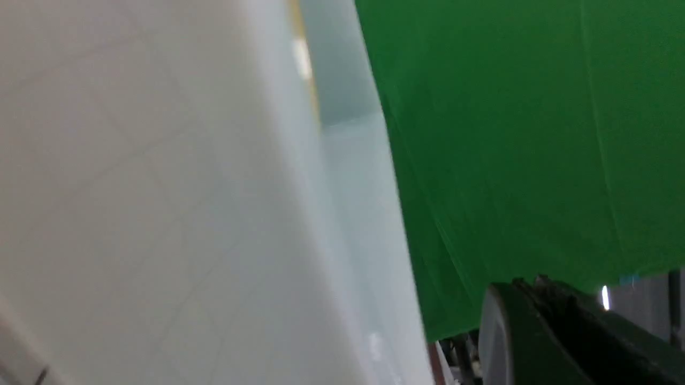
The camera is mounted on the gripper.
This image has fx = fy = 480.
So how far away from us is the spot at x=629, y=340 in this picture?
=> ~9 centimetres
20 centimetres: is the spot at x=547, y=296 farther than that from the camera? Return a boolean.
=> False
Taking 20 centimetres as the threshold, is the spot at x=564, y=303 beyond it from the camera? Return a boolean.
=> False
